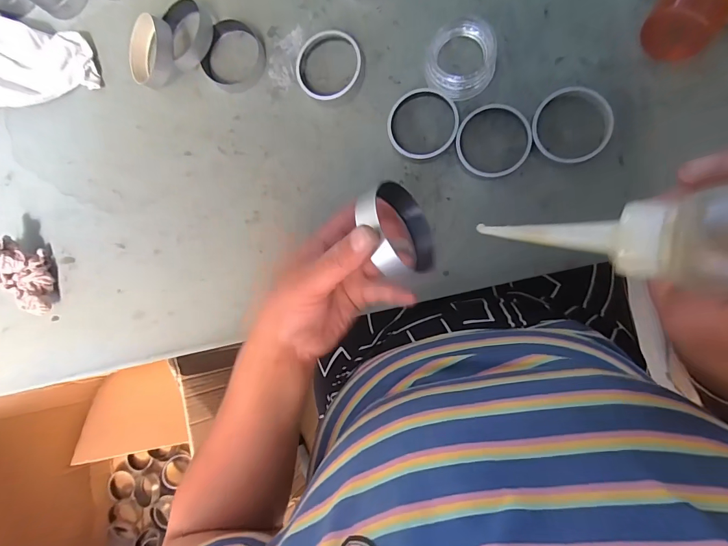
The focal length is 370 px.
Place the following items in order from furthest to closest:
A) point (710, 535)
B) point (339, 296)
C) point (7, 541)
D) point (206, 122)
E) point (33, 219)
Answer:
point (7, 541) → point (33, 219) → point (206, 122) → point (339, 296) → point (710, 535)

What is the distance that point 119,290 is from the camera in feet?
1.456

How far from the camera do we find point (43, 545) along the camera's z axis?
75.4 cm

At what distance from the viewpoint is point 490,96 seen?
0.366m

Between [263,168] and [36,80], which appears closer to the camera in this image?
[263,168]

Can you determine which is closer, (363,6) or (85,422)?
(363,6)

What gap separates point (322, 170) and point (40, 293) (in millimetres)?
370

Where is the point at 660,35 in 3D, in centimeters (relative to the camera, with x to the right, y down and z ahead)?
(25.0, -20.1, 31.0)

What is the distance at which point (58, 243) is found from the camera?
457mm

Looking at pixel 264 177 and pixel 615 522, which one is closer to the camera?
pixel 615 522

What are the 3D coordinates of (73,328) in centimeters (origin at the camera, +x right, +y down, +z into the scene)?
(-35.9, 6.9, 45.4)

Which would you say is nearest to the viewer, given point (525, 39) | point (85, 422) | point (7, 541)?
point (525, 39)

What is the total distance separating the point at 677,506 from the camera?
18.0 cm

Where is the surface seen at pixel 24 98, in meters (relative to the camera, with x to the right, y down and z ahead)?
(-0.405, -0.208, 0.440)

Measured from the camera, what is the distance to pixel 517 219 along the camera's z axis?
14.19 inches

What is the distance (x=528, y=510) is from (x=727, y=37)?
0.402 metres

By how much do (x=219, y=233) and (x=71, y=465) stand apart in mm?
812

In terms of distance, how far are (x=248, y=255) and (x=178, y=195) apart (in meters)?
0.112

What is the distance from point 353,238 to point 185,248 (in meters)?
0.290

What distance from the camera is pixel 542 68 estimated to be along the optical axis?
0.359 metres

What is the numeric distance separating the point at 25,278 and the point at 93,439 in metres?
0.645

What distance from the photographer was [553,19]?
35.2cm

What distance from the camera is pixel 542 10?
35.3cm
